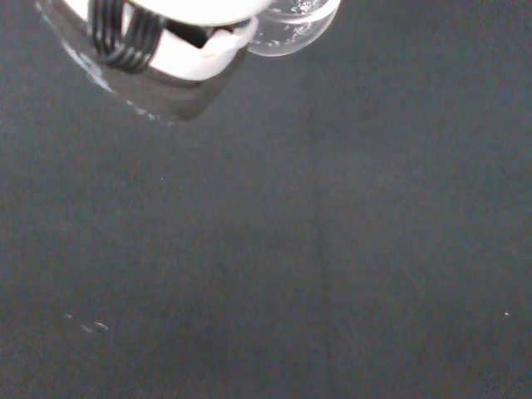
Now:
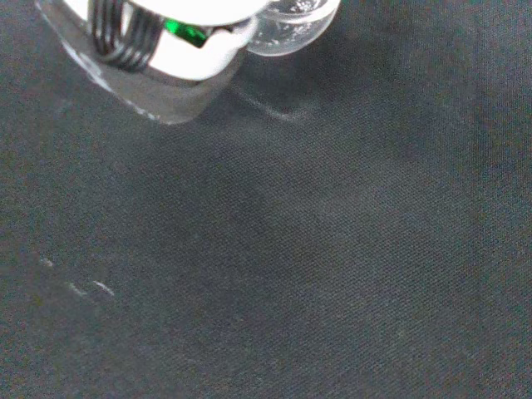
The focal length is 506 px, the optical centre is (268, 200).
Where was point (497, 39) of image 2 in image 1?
[328, 142]
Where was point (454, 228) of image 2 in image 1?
[309, 260]
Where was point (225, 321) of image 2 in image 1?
[176, 334]
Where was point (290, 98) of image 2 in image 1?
[203, 199]
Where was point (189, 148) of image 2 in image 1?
[145, 238]
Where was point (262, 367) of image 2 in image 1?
[199, 357]
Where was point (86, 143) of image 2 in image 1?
[85, 245]
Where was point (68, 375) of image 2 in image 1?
[89, 376]
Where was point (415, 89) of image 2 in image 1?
[279, 181]
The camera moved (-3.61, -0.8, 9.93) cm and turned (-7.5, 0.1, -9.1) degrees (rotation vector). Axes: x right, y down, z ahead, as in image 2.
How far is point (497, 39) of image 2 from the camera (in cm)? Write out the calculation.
In image 1: (328, 142)
Lens distortion: small
With the camera's turn undone = (328, 142) rotated by (7.5, -0.1, 9.1) degrees = (342, 84)
Disparity in x = 342 - 497 = -155 px
Pixels from centre = 342 - 268 = 74 px
Depth = (focal length · move right - pixels from centre · move ahead) / disparity = (506 · (-3.61) - 74 · 9.93) / (-155) = (-1826.66 - 734.82) / (-155) = -2561.48 / (-155) = 16.5 cm
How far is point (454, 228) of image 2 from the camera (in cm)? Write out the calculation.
In image 1: (309, 260)
Lens distortion: small
With the camera's turn undone = (309, 260) rotated by (7.5, -0.1, 9.1) degrees = (303, 199)
Disparity in x = 303 - 454 = -151 px
Pixels from centre = 303 - 268 = 35 px
Depth = (focal length · move right - pixels from centre · move ahead) / disparity = (506 · (-3.61) - 35 · 9.93) / (-151) = (-1826.66 - 347.55) / (-151) = -2174.21 / (-151) = 14.4 cm
